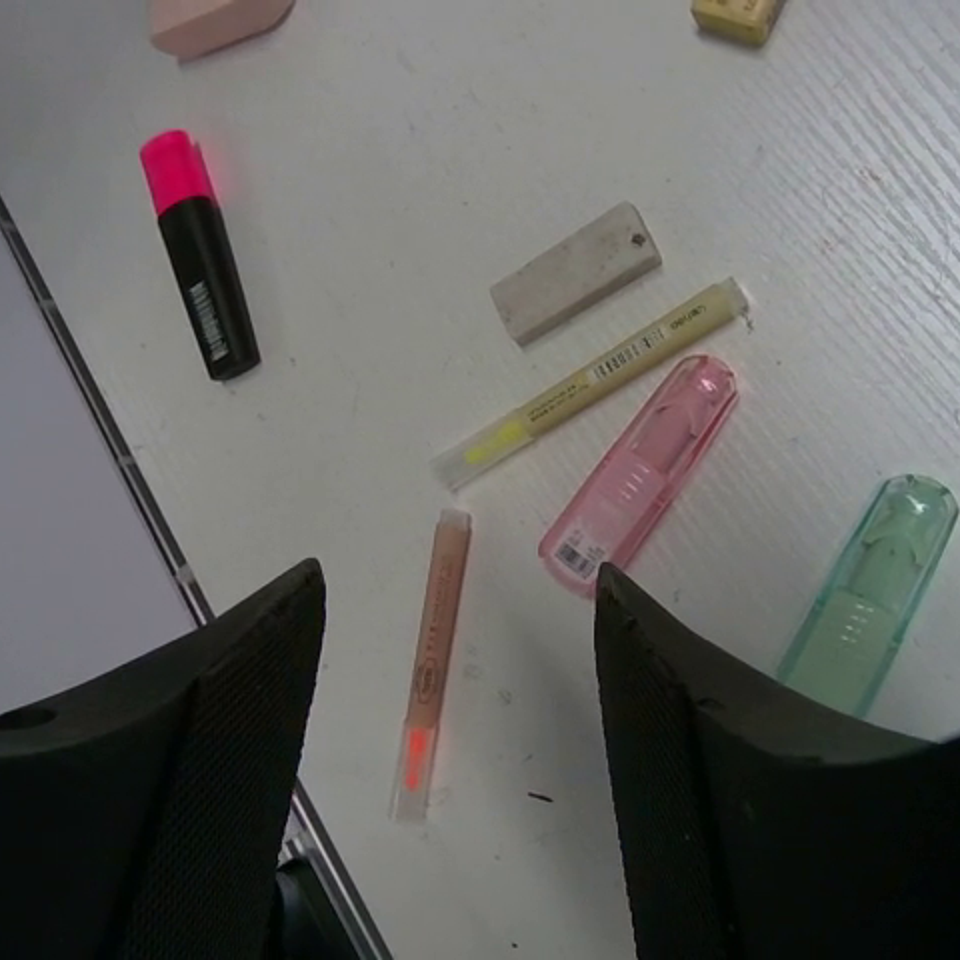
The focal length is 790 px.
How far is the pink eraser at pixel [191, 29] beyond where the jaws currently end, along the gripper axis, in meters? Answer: Roughly 0.260 m.
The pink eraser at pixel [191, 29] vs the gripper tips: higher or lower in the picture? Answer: Higher.
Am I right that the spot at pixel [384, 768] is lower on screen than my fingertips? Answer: Yes.
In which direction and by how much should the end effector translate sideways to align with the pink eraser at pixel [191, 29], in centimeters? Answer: 11.6 cm to the left.
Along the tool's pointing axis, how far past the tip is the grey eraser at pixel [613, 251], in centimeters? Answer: Roughly 13.2 cm.
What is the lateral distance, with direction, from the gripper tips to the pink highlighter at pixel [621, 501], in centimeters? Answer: 4.7 cm to the right.
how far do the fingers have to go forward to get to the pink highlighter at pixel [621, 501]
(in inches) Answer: Roughly 2.8 in.
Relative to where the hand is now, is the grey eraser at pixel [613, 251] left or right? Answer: Right.
